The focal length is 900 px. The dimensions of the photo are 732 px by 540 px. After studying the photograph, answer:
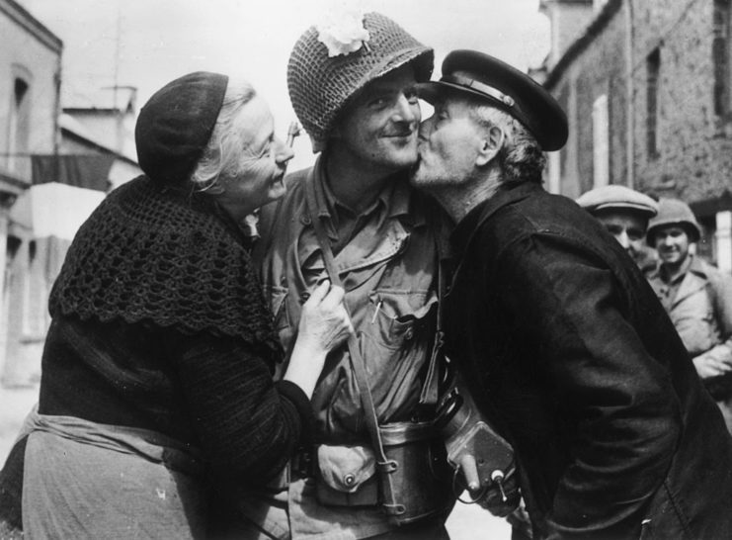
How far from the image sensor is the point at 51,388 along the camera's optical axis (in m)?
2.37

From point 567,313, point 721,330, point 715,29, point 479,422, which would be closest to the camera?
point 567,313

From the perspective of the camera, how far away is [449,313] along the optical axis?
2.59 meters

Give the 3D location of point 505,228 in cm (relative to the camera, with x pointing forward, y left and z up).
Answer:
(238, -37, 11)

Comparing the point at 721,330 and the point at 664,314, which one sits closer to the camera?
the point at 664,314

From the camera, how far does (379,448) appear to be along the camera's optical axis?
2.60 meters

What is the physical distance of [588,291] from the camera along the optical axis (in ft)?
7.24

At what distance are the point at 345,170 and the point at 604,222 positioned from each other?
284 cm

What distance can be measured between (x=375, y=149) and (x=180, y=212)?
0.67 metres

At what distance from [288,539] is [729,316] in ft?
11.5

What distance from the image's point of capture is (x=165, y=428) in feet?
7.73

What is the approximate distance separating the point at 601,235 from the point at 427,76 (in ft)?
2.64

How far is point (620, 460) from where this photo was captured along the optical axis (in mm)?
2188

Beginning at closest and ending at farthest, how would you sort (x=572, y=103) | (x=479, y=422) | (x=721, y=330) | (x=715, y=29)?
(x=479, y=422), (x=721, y=330), (x=715, y=29), (x=572, y=103)

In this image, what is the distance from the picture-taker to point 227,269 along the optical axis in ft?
7.51

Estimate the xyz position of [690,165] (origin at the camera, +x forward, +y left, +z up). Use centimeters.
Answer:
(1152, -414, 133)

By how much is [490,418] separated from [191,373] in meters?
0.89

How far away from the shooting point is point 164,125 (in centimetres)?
232

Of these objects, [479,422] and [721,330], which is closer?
[479,422]

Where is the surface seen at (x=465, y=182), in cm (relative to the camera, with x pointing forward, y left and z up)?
(264, -29, 26)

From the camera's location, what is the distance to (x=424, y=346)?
2701 millimetres

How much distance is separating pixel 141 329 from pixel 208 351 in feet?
0.60

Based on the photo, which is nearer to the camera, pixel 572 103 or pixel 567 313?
pixel 567 313
